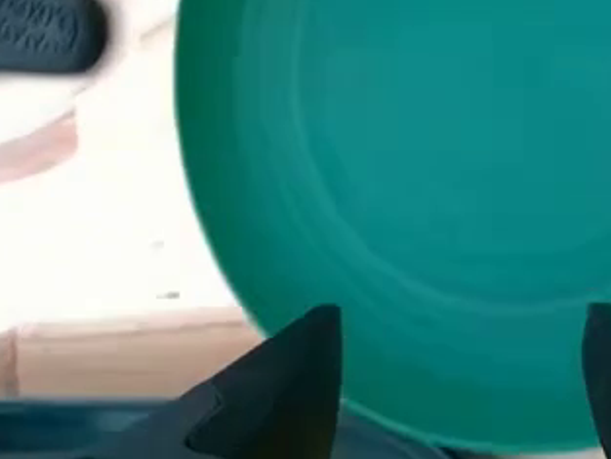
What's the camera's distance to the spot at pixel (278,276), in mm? Approximately 243 mm.
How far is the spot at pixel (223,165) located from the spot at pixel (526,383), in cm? Approximately 14.2 cm.
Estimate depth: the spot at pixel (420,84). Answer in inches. Approximately 8.8 in.
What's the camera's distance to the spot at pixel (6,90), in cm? Approximately 44.1 cm.
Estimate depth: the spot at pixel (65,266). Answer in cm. Approximately 39.3 cm.
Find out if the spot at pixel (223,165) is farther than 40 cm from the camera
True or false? False.
